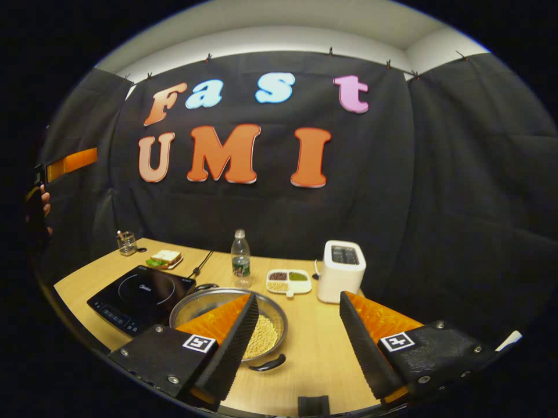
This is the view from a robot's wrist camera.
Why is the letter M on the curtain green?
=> It isn't green; it's orange.
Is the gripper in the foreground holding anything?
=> No, its fingers are open with nothing gripped between them.
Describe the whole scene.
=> A light wooden table holds a black cooktop, a metal pan of pale yellowish pieces, a clear bottle, a white divided dish and a white toaster-like appliance. Behind it hangs a black curtain with colorful letters spelling "Fast UMI". Two gripper fingers with orange inner surfaces reach in from the bottom.
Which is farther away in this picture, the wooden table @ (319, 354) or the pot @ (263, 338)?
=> The pot.
